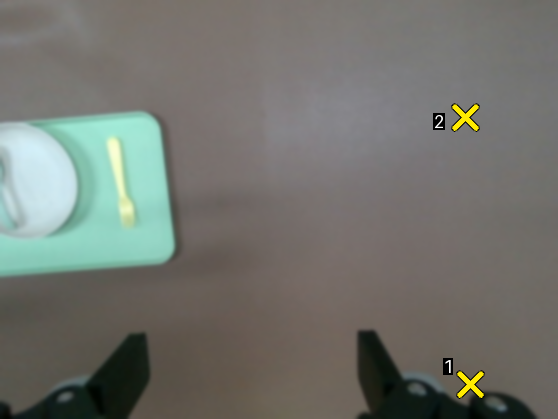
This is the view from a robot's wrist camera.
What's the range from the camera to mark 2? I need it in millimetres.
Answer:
601
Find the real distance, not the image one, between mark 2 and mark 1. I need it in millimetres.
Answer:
496
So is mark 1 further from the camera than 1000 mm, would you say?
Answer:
nope
